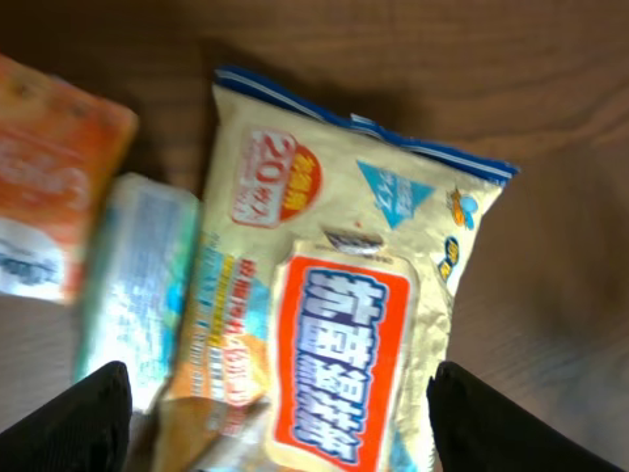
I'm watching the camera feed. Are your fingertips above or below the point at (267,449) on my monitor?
Above.
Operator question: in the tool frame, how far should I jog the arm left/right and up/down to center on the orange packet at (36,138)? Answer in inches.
Left by 3.0 in, up by 1.6 in.
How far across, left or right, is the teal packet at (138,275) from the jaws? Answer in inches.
Left by 1.9 in.
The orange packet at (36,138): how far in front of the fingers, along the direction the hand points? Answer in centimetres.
6.5 cm.
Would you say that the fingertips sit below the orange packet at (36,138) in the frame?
Yes.
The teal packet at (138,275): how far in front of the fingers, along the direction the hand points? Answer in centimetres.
6.0 cm.
